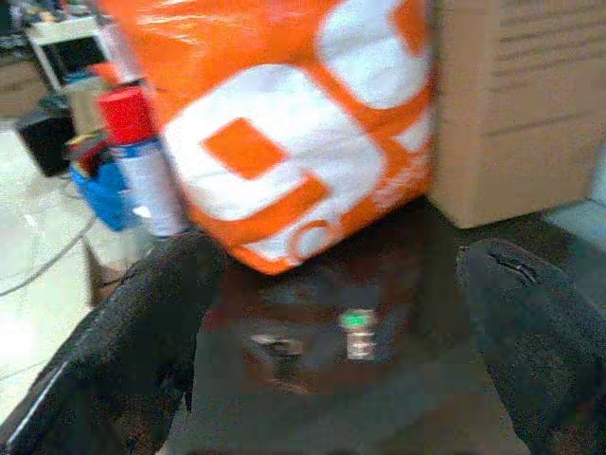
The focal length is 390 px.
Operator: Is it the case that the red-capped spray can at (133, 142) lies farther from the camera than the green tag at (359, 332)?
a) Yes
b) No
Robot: a
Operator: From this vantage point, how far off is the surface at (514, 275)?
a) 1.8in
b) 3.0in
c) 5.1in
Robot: b
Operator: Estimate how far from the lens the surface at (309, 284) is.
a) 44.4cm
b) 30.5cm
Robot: a
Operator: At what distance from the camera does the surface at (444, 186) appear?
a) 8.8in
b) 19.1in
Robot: b
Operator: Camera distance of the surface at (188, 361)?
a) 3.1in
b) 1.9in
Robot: a
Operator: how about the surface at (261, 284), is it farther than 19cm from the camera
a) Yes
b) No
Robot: a
